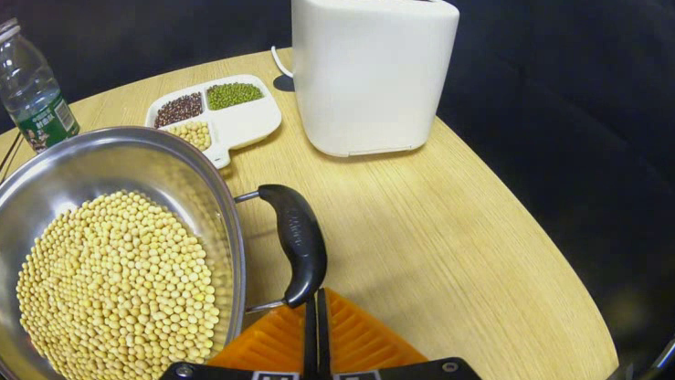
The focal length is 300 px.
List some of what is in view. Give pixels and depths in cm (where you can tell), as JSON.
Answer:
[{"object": "wooden table", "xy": [457, 241], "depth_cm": 22.0}, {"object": "pot", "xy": [91, 259], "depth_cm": 16.7}, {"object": "white toaster", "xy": [370, 63], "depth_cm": 18.7}, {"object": "divided bean dish", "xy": [219, 109], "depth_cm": 29.9}, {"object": "water bottle", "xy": [32, 86]}]

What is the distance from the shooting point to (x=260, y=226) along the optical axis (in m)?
0.220

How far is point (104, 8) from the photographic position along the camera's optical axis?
0.286m

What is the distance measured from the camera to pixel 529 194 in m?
0.614

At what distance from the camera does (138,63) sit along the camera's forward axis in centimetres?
40.9

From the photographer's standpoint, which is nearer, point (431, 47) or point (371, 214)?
point (431, 47)

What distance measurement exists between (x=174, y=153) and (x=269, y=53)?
35.5 cm

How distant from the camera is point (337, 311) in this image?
0.120 metres

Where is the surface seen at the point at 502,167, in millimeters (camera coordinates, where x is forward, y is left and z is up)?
(653, -419, 54)

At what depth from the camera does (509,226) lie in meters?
0.231

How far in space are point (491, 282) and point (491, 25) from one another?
0.596m

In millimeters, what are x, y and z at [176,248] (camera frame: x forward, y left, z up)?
(192, 119, -52)

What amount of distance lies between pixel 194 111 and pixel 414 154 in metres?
0.252

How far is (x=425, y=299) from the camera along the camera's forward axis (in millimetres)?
187

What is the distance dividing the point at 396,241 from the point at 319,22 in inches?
7.41

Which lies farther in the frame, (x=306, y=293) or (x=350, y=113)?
(x=350, y=113)

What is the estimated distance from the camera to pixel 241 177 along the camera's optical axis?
0.828ft

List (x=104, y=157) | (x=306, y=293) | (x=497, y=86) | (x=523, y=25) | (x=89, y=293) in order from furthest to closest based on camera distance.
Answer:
(x=497, y=86), (x=523, y=25), (x=104, y=157), (x=89, y=293), (x=306, y=293)
